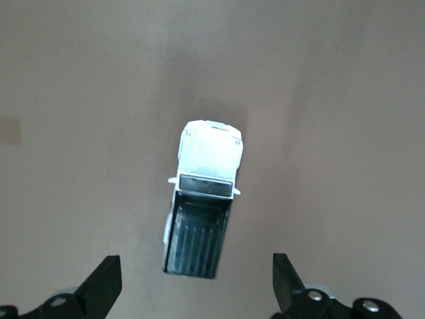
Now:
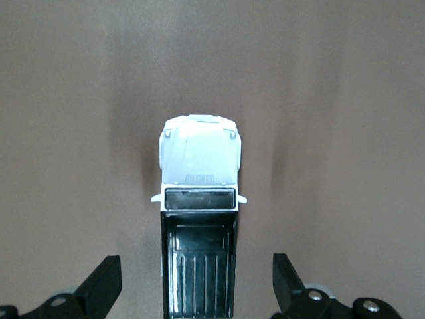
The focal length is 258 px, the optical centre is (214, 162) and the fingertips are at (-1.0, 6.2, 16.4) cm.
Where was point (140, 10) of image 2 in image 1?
[181, 32]
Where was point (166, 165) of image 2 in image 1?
[183, 157]
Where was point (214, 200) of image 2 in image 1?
[216, 188]
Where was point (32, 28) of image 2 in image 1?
[95, 32]
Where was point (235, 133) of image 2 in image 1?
[239, 141]
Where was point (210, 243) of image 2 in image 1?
[208, 219]
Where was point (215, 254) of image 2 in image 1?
[210, 228]
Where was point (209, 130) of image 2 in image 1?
[220, 135]
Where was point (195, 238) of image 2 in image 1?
[197, 214]
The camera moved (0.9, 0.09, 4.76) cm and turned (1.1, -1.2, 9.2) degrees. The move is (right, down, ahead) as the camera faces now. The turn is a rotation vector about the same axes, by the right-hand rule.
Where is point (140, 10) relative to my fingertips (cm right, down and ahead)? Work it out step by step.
Match in image 1: (181, 32)
Lens distortion: small
With the camera's turn undone = (181, 32) rotated by (-1.1, 1.2, -9.2) degrees = (167, 45)
Disparity in y = 45 - 10 = 35 px
Pixels from centre = 45 - 162 = -117 px
Depth = (focal length * move down - pixels from centre * move ahead) / disparity = (258 * 0.09 - (-117) * 4.76) / 35 = (23.22 - (-556.92)) / 35 = 580.14 / 35 = 16.6 cm
Right of the camera = (x - centre x) * depth / focal length = (140 - 214) * 16.6 / 258 = -4.8 cm
Down from the camera = (y - centre y) * depth / focal length = (10 - 162) * 16.6 / 258 = -9.8 cm
From the fingertips = (right, down, depth) - fingertips = (-4.8, -9.8, 16.6) - (-1.0, 6.2, 16.4) = (-3.8, -16.0, 0.2) cm
Is that point where the fingertips would close? no
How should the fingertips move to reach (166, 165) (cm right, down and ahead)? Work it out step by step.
Match in image 1: (183, 157)
Lens distortion: small
With the camera's turn undone = (183, 157) rotated by (-1.1, 1.2, -9.2) degrees = (188, 167)
Disparity in x = 188 - 166 = 22 px
Pixels from centre = 188 - 214 = -26 px
Depth = (focal length * move right - pixels from centre * move ahead) / disparity = (258 * 0.9 - (-26) * 4.76) / 22 = (232.2 - (-123.76)) / 22 = 355.96 / 22 = 16.2 cm
Right of the camera = (x - centre x) * depth / focal length = (166 - 214) * 16.2 / 258 = -3.0 cm
Down from the camera = (y - centre y) * depth / focal length = (165 - 162) * 16.2 / 258 = 0.2 cm
From the fingertips = (right, down, depth) - fingertips = (-3.0, 0.2, 16.2) - (-1.0, 6.2, 16.4) = (-2.0, -6.0, -0.2) cm
Is that point where the fingertips would close? no
